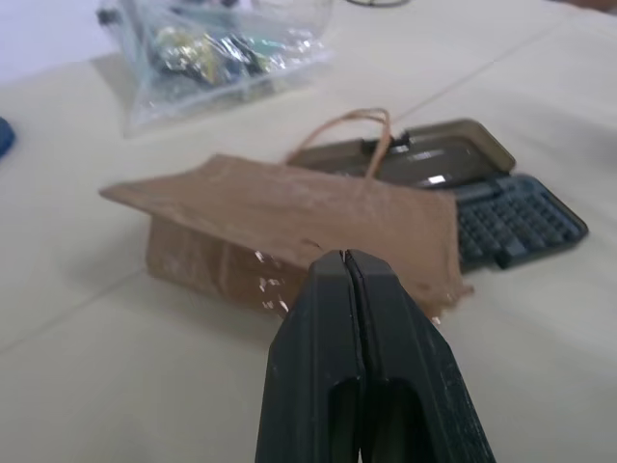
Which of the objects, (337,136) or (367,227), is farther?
(337,136)

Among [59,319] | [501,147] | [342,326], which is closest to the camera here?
[342,326]

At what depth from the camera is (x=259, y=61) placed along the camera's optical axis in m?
0.420

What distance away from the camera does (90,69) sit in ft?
1.596

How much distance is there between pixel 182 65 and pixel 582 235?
1.314 ft

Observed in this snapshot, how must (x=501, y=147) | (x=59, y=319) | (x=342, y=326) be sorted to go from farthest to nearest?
(x=501, y=147) > (x=59, y=319) > (x=342, y=326)

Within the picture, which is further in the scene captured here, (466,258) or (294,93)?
(294,93)

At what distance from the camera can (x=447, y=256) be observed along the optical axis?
0.231 m

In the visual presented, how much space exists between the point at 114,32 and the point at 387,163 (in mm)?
362

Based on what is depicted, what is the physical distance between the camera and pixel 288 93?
1.466 ft

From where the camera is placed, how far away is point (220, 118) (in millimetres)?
411

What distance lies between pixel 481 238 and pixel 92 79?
1.589 ft

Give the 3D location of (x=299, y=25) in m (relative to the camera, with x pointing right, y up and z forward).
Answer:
(-0.012, 0.282, 0.507)

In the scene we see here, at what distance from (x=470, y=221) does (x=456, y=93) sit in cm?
22.6

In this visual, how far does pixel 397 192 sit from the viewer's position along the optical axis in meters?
0.281

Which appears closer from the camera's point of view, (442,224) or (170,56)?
(442,224)

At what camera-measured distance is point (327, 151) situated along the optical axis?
0.352 meters

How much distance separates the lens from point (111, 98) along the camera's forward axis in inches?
17.26

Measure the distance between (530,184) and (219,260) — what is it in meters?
0.263

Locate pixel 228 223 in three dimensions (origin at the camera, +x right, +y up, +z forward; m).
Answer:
(-0.046, 0.006, 0.219)

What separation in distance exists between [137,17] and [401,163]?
339mm

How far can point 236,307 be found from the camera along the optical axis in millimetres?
249

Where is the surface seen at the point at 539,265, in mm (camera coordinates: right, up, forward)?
(168, -23, 273)
